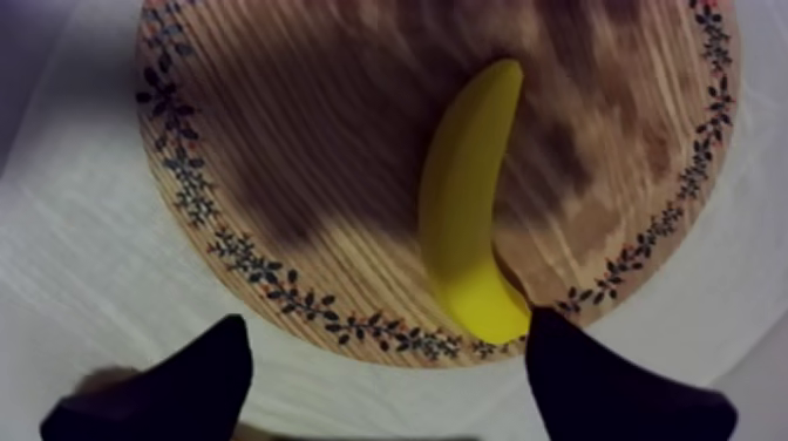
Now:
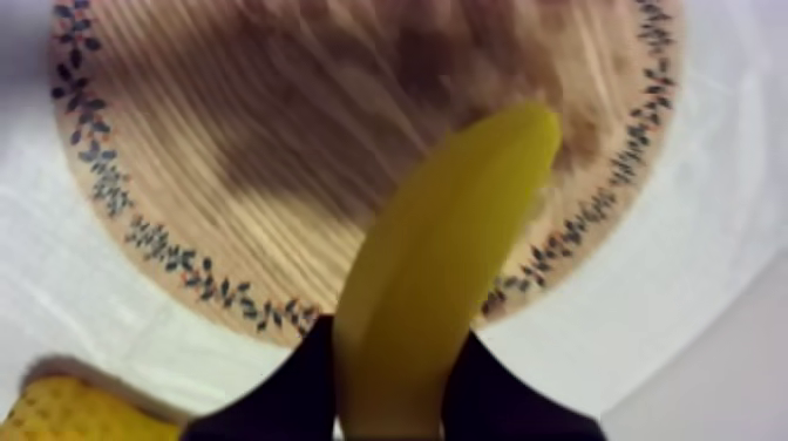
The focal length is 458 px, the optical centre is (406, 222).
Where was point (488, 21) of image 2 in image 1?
[570, 41]
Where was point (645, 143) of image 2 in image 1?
[709, 158]
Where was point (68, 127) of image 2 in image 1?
[152, 132]
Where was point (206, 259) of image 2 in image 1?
[292, 271]
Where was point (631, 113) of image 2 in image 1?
[697, 129]
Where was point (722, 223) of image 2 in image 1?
[776, 236]
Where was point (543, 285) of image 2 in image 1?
[615, 297]
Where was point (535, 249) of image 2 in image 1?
[609, 262]
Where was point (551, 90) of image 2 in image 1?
[626, 107]
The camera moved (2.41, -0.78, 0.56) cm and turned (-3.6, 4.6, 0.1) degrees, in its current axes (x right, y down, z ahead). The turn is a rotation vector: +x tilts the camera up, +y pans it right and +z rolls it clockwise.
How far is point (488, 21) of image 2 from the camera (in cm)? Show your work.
Same point in image 1: (570, 41)
Lens distortion: too large to triangulate
Depth by eye: about 18.0 cm
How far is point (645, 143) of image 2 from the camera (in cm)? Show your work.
Same point in image 1: (709, 158)
Lens distortion: too large to triangulate
Depth by eye: about 21.8 cm
